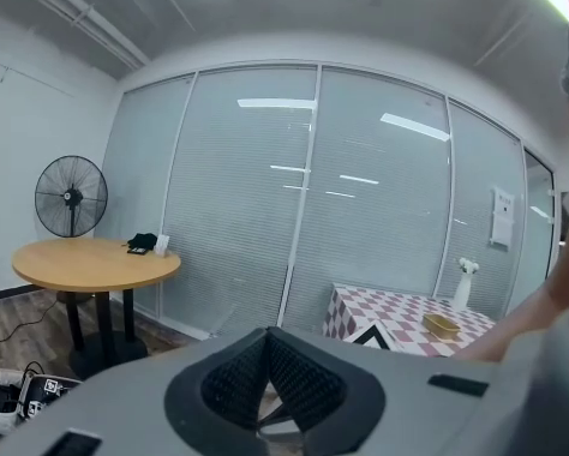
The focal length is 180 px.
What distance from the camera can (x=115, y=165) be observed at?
4.435ft

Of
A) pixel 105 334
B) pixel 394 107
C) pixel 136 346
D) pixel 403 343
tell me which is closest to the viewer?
pixel 403 343

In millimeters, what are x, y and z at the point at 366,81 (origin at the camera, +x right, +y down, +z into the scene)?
(654, -1122, 1136)

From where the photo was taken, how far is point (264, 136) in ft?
3.953

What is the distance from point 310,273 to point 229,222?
651 mm

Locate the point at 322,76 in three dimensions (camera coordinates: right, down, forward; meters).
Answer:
(0.316, -1.163, 1.167)

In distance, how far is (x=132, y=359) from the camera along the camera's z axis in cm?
78.5

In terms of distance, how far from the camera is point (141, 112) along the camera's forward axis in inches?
52.28

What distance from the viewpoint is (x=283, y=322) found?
1.195 meters

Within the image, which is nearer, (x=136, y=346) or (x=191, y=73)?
(x=136, y=346)

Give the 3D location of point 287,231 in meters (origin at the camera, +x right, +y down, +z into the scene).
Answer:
(0.021, 0.020, 1.191)

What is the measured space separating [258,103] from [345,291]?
1.417 meters

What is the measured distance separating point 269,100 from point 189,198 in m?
0.965

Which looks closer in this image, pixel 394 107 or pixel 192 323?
pixel 394 107

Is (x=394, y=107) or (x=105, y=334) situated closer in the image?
(x=105, y=334)

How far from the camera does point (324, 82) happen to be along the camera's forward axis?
1.166 meters

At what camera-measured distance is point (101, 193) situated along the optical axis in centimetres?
136.5

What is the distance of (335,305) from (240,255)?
0.692 m

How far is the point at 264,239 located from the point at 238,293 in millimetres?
441

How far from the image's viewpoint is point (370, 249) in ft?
3.759

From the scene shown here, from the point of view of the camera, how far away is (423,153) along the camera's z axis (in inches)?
43.46

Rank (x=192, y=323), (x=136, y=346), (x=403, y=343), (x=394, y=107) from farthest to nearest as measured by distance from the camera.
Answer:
(x=192, y=323), (x=394, y=107), (x=136, y=346), (x=403, y=343)

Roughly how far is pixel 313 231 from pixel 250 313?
743 millimetres
